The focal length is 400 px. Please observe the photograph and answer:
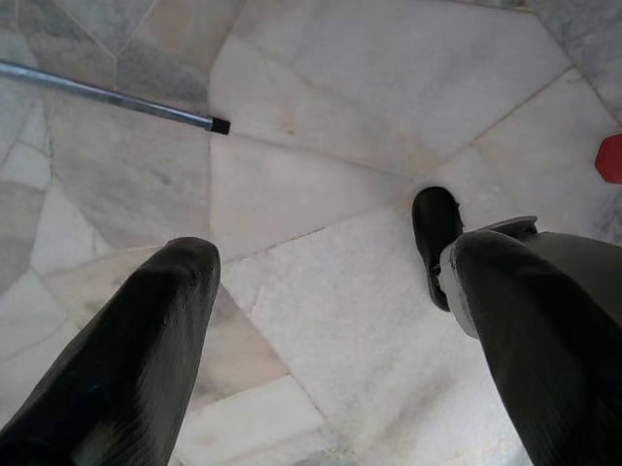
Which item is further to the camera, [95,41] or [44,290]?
[44,290]

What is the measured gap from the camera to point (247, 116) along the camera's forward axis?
62.7 cm

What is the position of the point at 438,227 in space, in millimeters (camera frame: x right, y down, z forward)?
(180, -10, 582)

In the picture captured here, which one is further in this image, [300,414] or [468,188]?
[300,414]

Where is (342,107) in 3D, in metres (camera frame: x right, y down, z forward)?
(0.040, -0.195, 0.608)

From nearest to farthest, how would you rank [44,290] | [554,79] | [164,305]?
[164,305]
[554,79]
[44,290]

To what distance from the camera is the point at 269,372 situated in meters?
0.70

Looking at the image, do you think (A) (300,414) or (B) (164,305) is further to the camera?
(A) (300,414)

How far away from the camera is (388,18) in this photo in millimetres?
580

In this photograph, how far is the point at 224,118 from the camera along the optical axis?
63.2cm

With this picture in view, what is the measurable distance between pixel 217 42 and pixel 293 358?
1.745 feet

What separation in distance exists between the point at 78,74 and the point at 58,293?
40.0 cm

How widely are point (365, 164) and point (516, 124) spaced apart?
227 millimetres

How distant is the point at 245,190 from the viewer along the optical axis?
0.65m

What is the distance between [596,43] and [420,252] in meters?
0.38

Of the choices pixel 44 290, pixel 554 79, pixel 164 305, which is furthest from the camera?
pixel 44 290

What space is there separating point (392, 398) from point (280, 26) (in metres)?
0.62

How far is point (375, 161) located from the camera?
2.016 ft

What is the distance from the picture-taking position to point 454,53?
57.8cm

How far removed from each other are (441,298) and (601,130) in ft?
1.09

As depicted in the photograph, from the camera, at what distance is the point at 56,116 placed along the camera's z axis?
67.9 cm

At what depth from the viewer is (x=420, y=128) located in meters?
0.60

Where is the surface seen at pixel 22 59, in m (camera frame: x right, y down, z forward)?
(-0.501, -0.299, 0.673)
